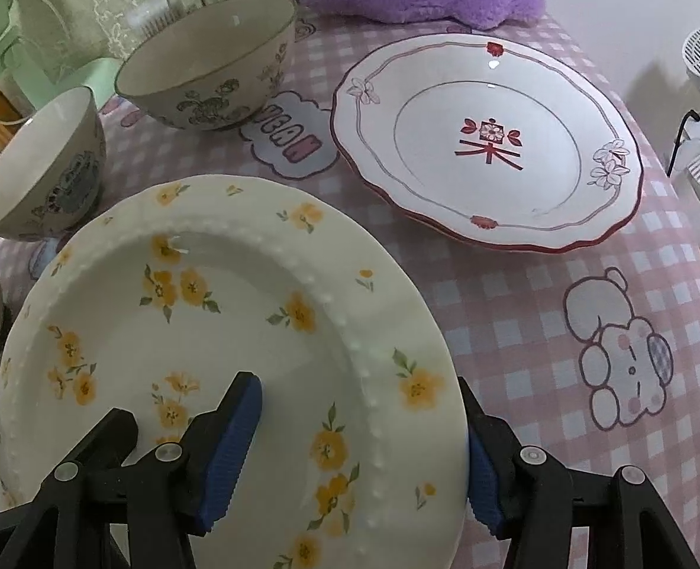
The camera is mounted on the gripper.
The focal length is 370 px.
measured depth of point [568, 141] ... 7.2 inches
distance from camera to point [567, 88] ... 7.1 inches
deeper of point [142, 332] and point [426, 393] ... point [142, 332]
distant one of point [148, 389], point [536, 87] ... point [536, 87]
